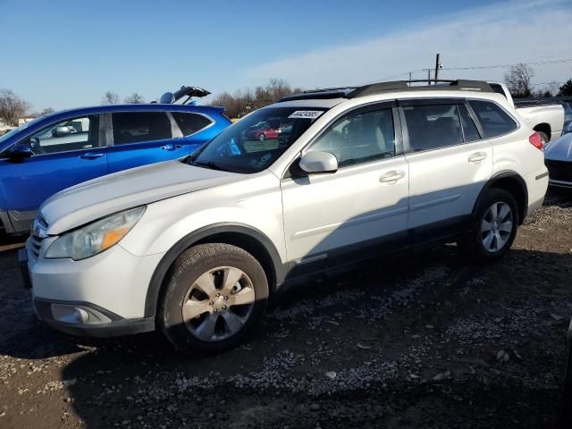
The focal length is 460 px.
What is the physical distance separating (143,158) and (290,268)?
3424mm

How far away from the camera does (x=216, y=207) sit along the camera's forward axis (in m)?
3.04

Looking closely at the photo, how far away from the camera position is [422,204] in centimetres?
402

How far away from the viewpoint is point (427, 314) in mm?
3674

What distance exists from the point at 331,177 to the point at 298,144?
35cm

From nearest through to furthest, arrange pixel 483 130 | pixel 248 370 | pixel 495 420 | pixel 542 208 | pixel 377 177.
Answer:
pixel 495 420 < pixel 248 370 < pixel 377 177 < pixel 483 130 < pixel 542 208

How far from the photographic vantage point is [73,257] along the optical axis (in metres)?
2.77

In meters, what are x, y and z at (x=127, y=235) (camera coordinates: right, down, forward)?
(-0.97, 0.13, 2.79)

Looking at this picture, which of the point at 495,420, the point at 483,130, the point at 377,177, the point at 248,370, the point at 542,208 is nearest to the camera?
the point at 495,420

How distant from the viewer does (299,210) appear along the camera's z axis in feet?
11.0

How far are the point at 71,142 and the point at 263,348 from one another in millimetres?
4067

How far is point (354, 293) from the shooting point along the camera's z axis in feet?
13.5

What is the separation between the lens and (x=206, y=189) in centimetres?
312

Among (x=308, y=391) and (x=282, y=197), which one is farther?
(x=282, y=197)

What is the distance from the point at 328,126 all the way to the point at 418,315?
1.67m

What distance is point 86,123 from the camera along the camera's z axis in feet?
19.4

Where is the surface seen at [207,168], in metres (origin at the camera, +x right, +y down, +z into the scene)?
(-0.63, -0.37, 3.69)

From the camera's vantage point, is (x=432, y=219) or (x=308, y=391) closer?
(x=308, y=391)

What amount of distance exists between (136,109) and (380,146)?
3830 mm

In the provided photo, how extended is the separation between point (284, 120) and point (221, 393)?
7.31ft

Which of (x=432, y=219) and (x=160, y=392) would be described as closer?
(x=160, y=392)

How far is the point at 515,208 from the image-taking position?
4754 millimetres

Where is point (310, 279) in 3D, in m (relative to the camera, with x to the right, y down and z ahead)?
(0.19, 0.50, 3.53)
